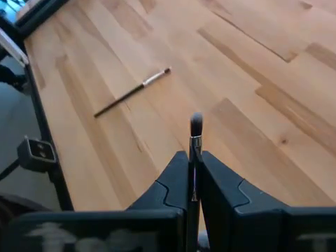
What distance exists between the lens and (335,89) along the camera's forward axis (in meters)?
0.253

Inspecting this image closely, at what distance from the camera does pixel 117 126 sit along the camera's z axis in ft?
1.213

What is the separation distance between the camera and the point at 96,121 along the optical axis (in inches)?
15.54

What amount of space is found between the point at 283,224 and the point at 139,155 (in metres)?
0.301

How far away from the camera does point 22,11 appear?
698mm

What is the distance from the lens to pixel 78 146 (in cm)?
38.9

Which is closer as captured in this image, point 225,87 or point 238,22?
point 225,87

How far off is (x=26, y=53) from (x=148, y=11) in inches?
14.49

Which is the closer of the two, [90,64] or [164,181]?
[164,181]

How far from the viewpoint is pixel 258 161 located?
10.23 inches

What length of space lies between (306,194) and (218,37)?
0.830 ft

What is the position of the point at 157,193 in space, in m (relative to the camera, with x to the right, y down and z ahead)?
(-0.003, 0.019, 0.066)

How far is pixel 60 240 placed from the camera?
3.6cm

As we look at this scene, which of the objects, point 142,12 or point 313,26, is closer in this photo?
point 313,26

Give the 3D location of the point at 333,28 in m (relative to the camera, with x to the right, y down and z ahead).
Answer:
(0.213, -0.124, 0.282)

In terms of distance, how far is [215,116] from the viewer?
0.305m

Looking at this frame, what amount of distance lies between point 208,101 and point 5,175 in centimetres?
197.7

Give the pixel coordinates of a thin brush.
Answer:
(196, 140)
